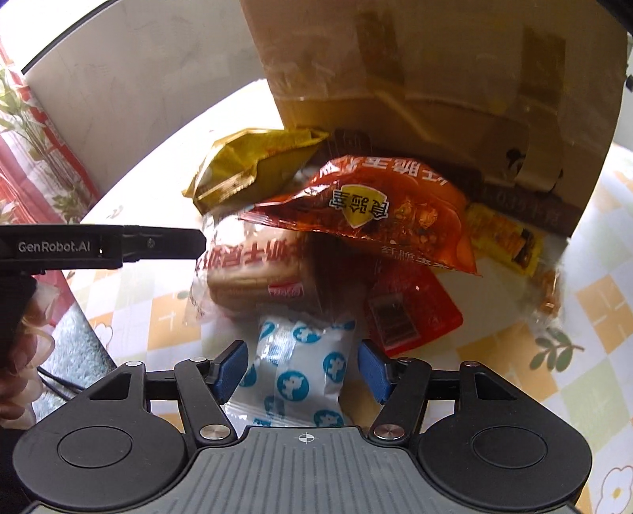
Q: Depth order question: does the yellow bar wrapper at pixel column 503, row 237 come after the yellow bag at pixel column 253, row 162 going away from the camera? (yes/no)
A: no
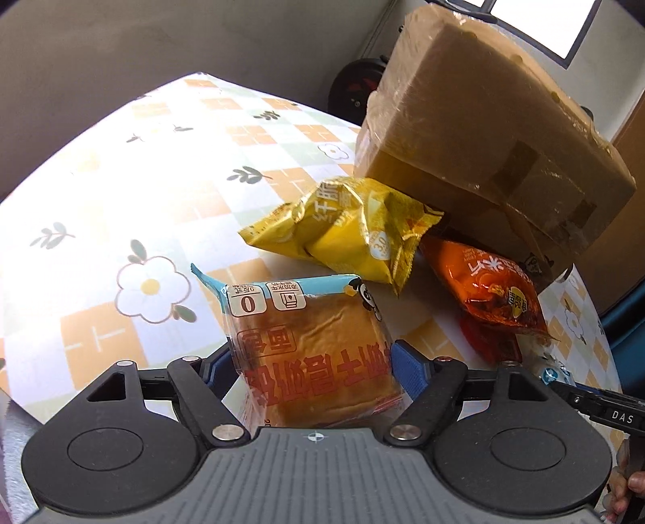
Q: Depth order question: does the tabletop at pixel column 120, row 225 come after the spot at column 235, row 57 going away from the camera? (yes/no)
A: no
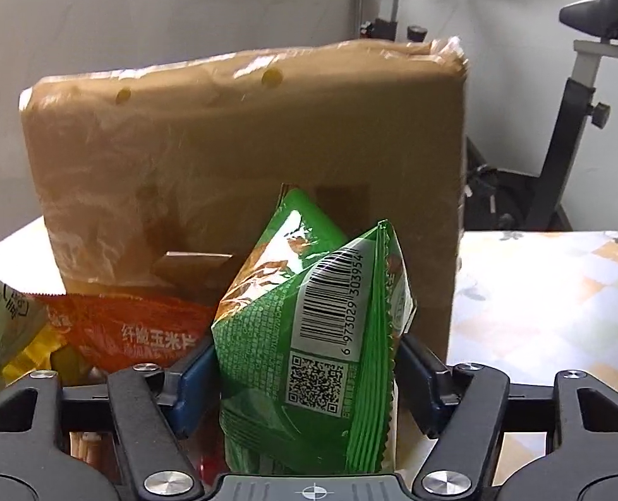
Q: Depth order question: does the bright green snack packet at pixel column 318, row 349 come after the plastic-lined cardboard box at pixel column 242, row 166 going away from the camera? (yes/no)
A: no
